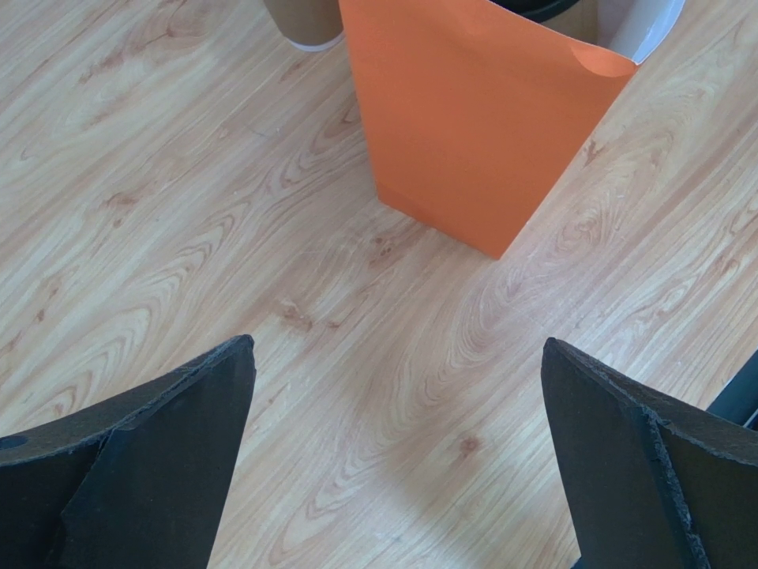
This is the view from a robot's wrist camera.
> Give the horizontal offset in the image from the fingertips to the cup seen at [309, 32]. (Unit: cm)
Left: 7.7 centimeters
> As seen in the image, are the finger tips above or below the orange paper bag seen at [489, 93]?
Below
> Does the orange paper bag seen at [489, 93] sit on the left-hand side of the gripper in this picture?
No
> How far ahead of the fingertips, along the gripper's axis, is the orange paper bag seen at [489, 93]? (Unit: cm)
About 10.9 centimeters
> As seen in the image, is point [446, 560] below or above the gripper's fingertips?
Below
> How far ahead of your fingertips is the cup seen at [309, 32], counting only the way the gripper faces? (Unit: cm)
About 35.4 centimeters
